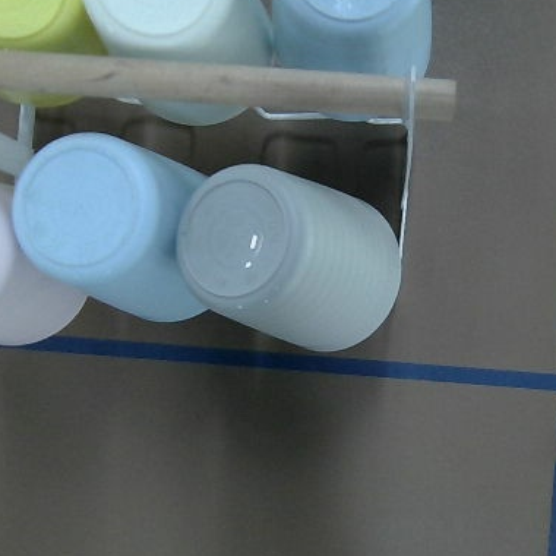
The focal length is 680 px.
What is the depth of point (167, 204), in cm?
24.9
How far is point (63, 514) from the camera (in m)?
0.40
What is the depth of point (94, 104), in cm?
40.3
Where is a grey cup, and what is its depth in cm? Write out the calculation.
Position in the image: (294, 269)
Edges: (262, 331), (316, 183)
Size in the image = √((316 − 262)² + (331 − 183)²) = 158 px
Actual size ≈ 6.1 cm
Depth = focal length × actual size / size in the image = 680 × 6.1 / 158 = 26.3 cm
